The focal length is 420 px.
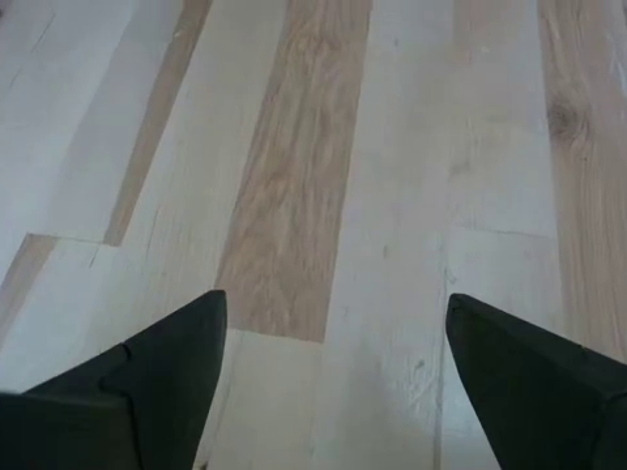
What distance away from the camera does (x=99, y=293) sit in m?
0.167

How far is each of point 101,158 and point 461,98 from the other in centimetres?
17.3

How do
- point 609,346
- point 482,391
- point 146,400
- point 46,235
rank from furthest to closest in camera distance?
1. point 46,235
2. point 609,346
3. point 482,391
4. point 146,400

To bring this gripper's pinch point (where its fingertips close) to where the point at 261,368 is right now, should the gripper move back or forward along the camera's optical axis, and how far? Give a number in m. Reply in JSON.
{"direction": "forward", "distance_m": 0.045}

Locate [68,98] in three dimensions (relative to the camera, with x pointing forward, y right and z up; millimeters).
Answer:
(211, -125, 70)

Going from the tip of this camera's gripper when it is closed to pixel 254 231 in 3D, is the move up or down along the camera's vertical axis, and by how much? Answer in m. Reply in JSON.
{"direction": "up", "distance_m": 0.020}

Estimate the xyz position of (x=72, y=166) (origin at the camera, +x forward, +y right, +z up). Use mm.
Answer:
(193, -112, 32)

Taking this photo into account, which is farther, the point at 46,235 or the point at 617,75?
the point at 617,75

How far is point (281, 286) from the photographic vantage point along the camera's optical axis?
167mm

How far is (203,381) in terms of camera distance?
3.43 inches

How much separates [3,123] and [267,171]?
0.450 feet

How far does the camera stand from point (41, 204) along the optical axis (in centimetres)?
18.5

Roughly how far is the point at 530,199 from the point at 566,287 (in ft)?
0.130

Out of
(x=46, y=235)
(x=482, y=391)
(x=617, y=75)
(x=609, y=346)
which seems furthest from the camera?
(x=617, y=75)

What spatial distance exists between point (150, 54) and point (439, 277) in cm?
18.6

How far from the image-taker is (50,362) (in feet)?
0.510

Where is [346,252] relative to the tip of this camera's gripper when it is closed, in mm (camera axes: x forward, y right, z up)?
(64, 7, 12)

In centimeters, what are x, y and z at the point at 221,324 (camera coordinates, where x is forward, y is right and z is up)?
(9.8, -2.2, -2.1)

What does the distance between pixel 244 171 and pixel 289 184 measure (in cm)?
2.1

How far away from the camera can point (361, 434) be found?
144mm

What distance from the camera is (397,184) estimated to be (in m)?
0.186

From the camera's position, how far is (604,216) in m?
0.178

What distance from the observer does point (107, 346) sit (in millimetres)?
158

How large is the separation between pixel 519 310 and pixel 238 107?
0.152 meters

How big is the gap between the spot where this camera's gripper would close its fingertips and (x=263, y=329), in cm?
5.9

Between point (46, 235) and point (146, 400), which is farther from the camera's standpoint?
point (46, 235)

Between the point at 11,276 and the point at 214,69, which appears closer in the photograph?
the point at 11,276
